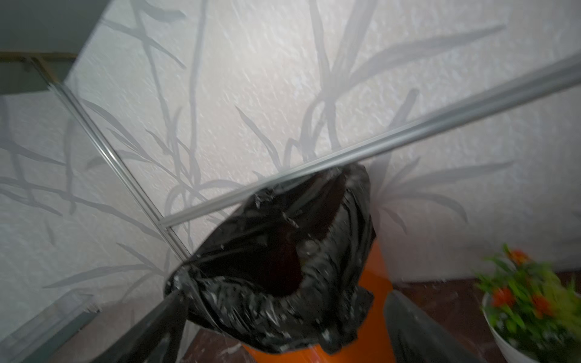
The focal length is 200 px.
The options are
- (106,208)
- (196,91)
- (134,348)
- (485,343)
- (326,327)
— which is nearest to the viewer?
(134,348)

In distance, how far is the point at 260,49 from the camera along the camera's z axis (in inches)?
17.75

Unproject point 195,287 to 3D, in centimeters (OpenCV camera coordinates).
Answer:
(-11.1, 12.5, 26.1)

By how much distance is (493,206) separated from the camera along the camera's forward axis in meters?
0.435

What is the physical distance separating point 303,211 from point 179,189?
0.495 metres

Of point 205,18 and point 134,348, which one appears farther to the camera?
point 205,18

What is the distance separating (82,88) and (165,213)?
1.557 feet

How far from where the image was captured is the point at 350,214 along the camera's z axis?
0.856ft

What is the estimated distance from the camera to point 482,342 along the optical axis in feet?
1.273

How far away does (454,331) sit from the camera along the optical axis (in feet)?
1.377

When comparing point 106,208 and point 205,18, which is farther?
point 106,208

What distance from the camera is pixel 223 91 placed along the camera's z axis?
0.524 m

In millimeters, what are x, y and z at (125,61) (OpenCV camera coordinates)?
(-443, -320, 573)

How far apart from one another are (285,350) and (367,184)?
233 mm

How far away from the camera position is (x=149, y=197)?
0.816 meters

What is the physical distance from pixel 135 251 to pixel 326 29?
35.17 inches

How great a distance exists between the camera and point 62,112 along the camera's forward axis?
26.99 inches

